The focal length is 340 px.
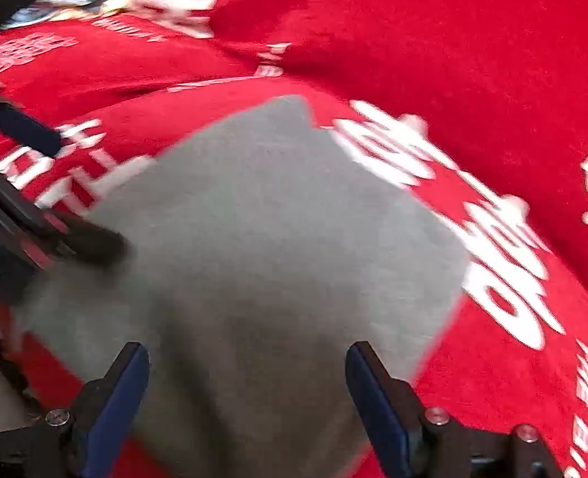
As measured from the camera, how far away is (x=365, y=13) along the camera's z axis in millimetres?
424

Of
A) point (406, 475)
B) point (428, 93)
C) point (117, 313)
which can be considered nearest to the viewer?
point (406, 475)

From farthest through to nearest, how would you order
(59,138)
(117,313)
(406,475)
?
(59,138) > (117,313) > (406,475)

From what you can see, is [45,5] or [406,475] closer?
[406,475]

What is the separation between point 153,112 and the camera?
33.9 centimetres

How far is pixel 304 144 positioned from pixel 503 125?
303 millimetres

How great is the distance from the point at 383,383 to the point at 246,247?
11.0 cm

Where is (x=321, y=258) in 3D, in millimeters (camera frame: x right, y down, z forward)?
(15, 10, 188)

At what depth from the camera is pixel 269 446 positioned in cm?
12.3

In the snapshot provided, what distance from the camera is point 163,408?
0.439 feet

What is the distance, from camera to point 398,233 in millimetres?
221

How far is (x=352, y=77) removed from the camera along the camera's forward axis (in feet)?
1.59

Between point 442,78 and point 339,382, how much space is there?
43.0cm

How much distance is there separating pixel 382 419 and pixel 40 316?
178 mm

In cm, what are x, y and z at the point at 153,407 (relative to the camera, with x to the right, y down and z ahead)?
(-6.3, 7.7, 13.4)

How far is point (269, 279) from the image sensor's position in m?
0.17

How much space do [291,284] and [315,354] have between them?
3.9 cm

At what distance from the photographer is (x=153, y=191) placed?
0.636 feet

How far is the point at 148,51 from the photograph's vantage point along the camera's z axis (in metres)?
0.48

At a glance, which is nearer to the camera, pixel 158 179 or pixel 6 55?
pixel 158 179

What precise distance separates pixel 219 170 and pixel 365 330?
13.3 cm

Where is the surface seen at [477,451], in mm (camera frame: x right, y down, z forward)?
(49, 52, 66)

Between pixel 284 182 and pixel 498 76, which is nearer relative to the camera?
pixel 284 182
